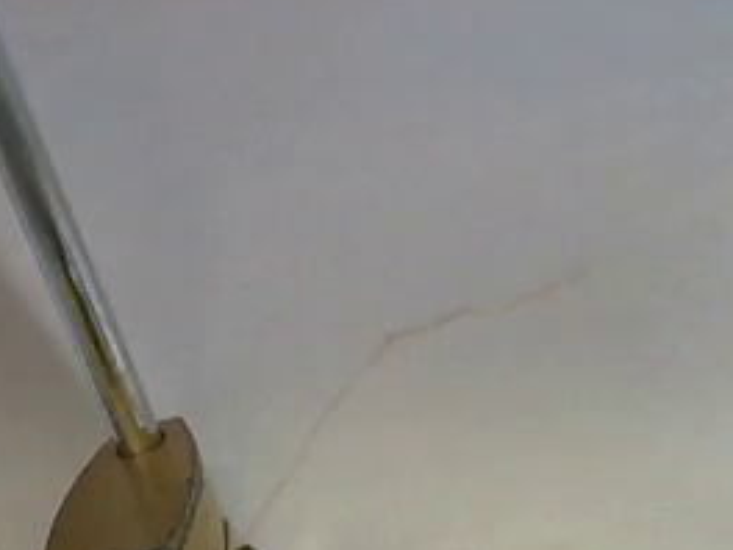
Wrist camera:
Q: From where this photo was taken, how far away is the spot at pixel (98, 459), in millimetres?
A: 100 millimeters.
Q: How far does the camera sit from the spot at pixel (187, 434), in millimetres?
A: 103 millimeters.
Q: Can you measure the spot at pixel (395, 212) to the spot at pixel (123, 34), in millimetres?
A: 34 millimeters.
